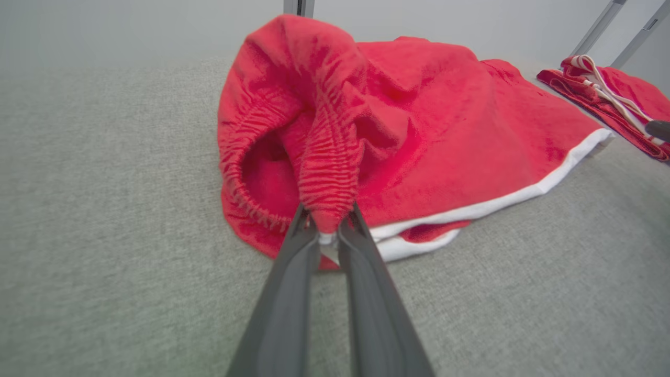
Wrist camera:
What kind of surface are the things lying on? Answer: They are lying on a plain grey surface that looks like woven fabric.
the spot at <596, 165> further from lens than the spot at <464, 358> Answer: Yes
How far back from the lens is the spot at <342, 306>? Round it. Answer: 0.11 m
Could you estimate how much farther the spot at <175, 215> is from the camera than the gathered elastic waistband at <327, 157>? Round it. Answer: 0.03 m
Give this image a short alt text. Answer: A gripper pinches the gathered edge of a red garment with white trim.
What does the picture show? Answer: A dark two-fingered gripper holds the elasticated edge of a red piece of clothing with white trim, while another folded red and white item lies at the right.
